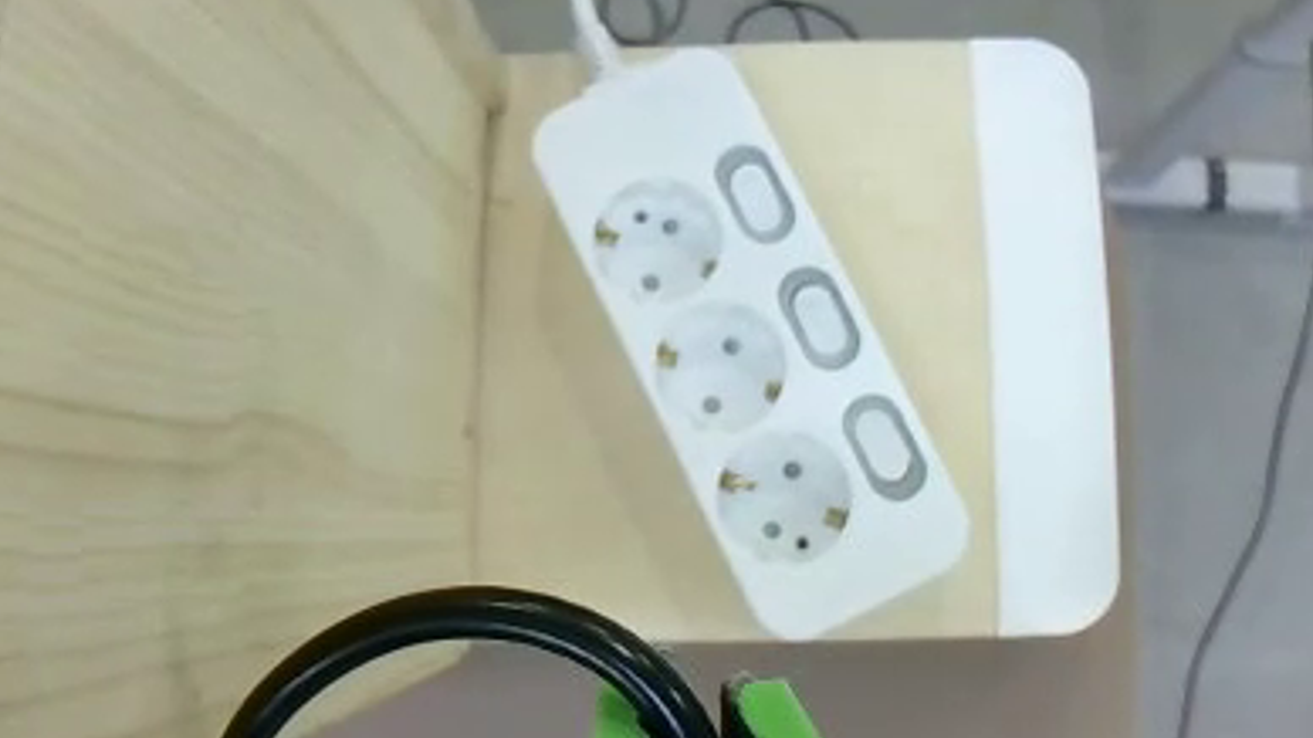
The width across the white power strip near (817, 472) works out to 7 centimeters.
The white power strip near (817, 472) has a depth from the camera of 34 centimeters.
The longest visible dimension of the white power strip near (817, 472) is 17 centimeters.
